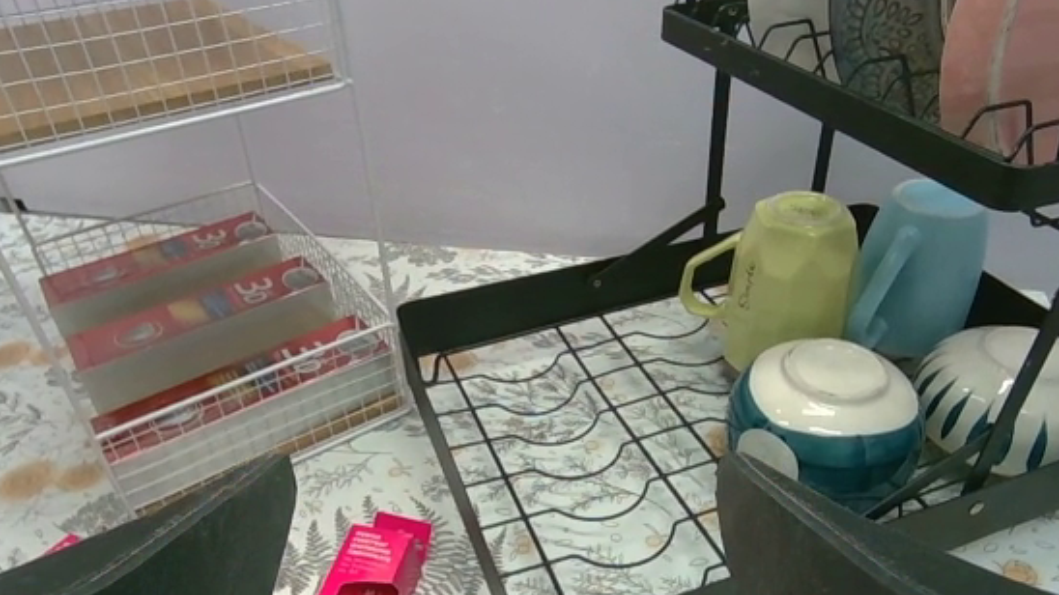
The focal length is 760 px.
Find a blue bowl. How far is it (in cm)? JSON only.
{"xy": [824, 408], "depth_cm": 41.3}
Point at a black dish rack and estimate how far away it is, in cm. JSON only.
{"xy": [609, 360], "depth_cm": 58.4}
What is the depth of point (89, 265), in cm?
65.4
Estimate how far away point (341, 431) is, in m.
0.54
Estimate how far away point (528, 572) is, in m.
0.44
